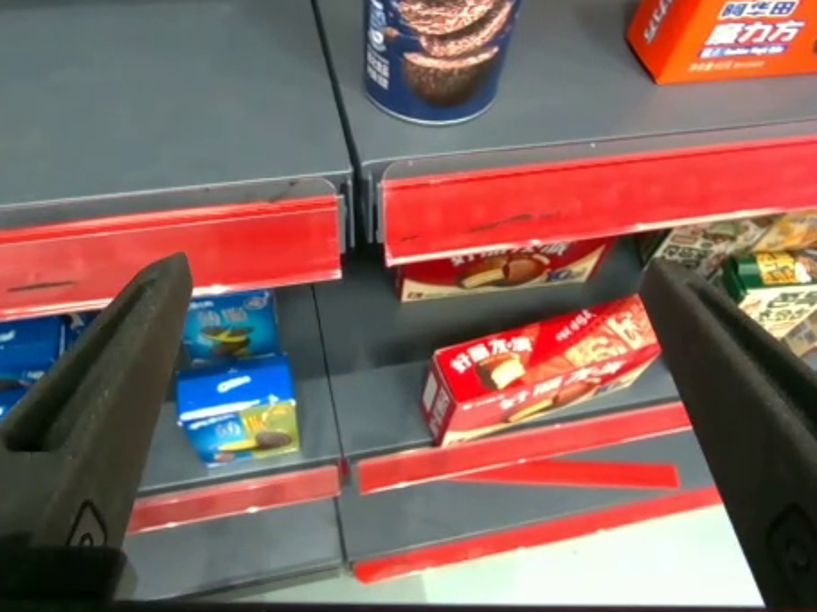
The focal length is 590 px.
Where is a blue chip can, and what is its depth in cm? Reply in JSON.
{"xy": [439, 11], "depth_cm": 25.8}
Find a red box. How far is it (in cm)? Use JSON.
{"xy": [535, 368], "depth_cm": 56.8}
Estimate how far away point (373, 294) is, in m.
0.733
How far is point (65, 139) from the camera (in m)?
0.267
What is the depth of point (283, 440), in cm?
58.3
